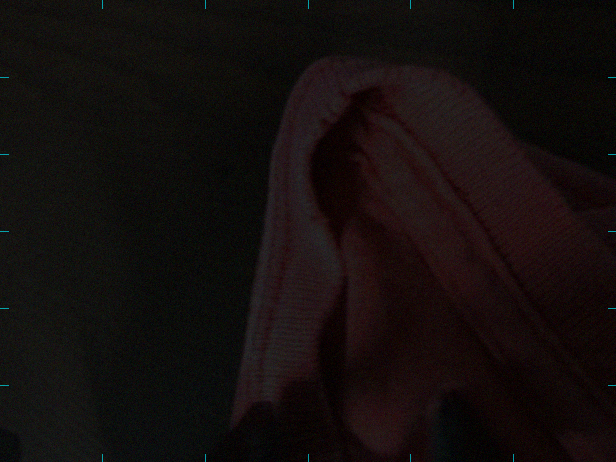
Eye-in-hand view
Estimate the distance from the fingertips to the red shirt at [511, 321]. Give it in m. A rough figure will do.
approx. 0.03m

